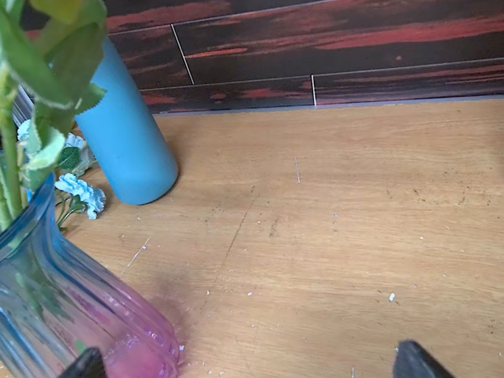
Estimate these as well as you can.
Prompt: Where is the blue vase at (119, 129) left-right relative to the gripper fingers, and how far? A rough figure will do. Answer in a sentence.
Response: Compared with the fingertips, the blue vase at (119, 129) sits off to the side by 16 cm to the left.

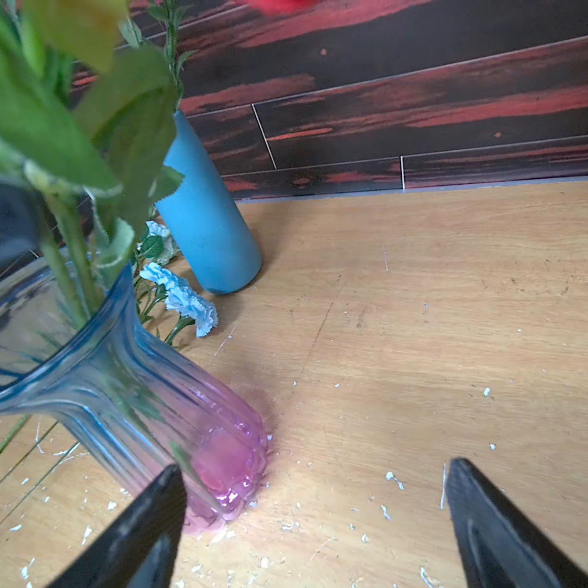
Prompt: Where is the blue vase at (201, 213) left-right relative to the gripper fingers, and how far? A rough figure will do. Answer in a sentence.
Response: Compared with the fingertips, the blue vase at (201, 213) sits off to the side by 14 cm to the left.

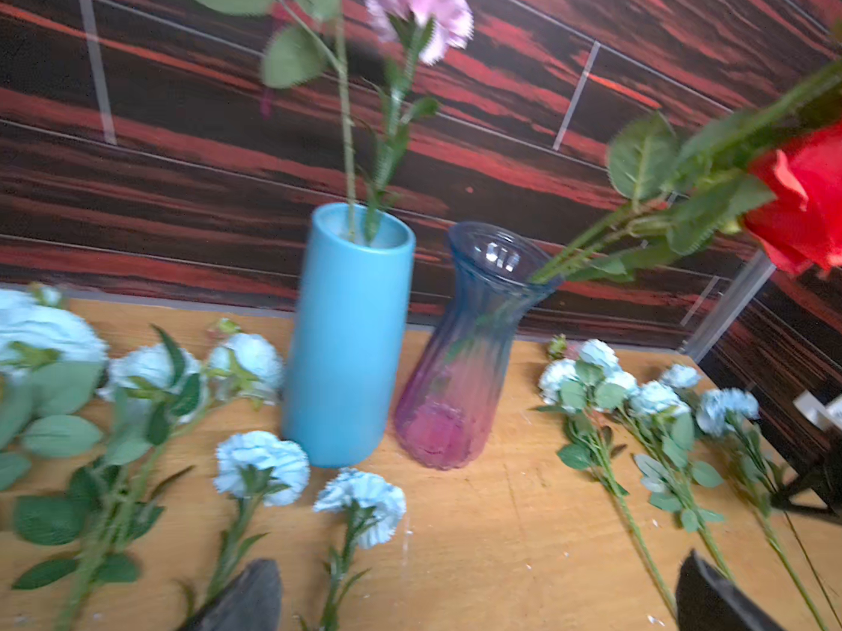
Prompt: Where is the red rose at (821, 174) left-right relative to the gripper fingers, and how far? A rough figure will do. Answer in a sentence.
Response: Compared with the fingertips, the red rose at (821, 174) sits off to the side by 15 cm to the right.

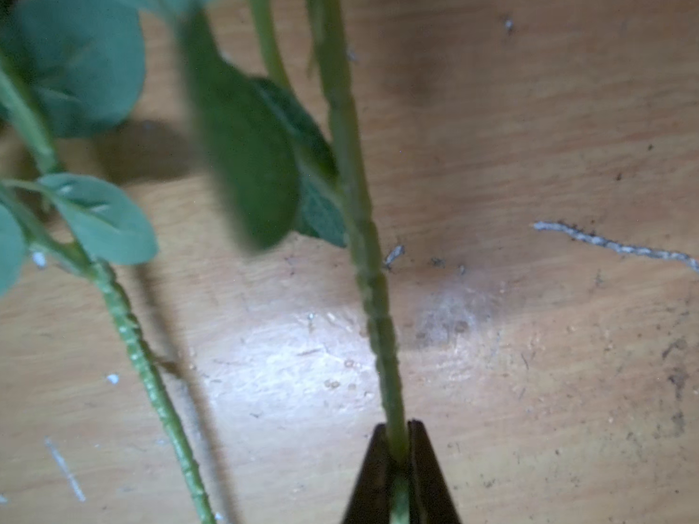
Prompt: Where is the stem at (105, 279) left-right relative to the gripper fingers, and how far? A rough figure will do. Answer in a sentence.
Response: Compared with the fingertips, the stem at (105, 279) sits off to the side by 8 cm to the left.

